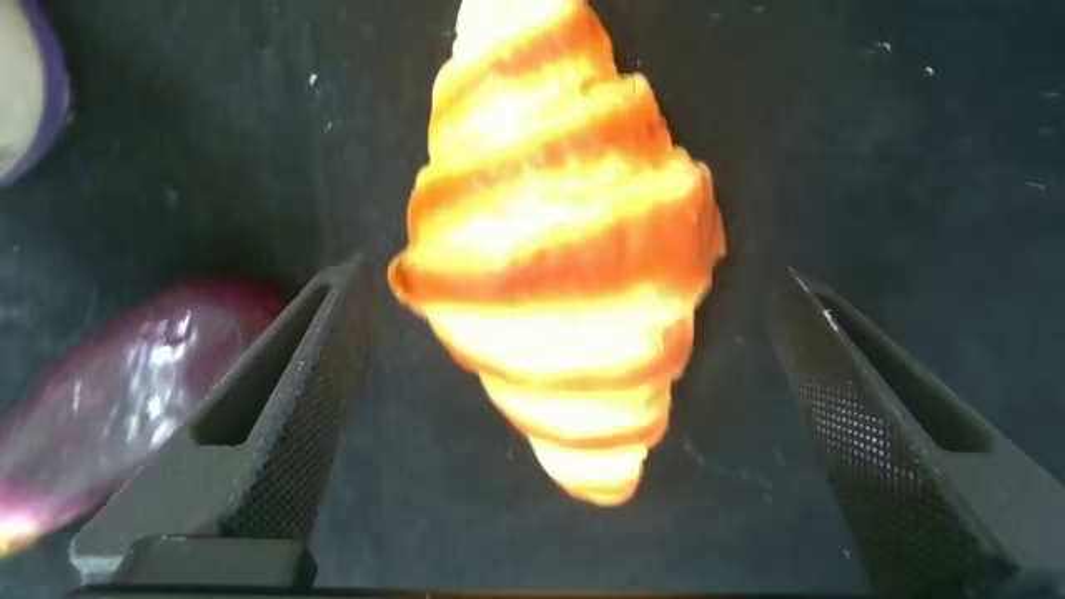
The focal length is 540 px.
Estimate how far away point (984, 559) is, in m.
0.065
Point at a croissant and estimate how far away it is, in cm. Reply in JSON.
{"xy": [553, 268], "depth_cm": 11.9}
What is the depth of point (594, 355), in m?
0.130
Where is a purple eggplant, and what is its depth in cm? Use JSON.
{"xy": [90, 425], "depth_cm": 14.5}
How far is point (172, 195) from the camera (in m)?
0.159
